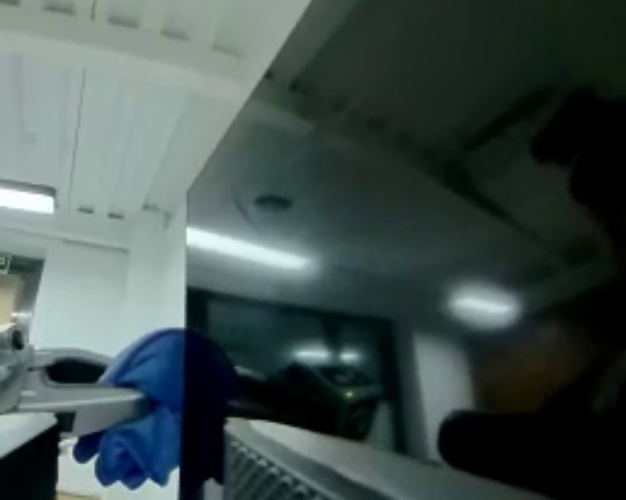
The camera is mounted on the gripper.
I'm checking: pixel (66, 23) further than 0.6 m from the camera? yes
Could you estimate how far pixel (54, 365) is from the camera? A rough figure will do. Pixel (54, 365) sits about 25 cm away.
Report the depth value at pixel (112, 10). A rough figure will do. Depth: 114 cm.
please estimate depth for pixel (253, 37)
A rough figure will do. Maybe 143 cm.
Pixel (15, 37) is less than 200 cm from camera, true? yes
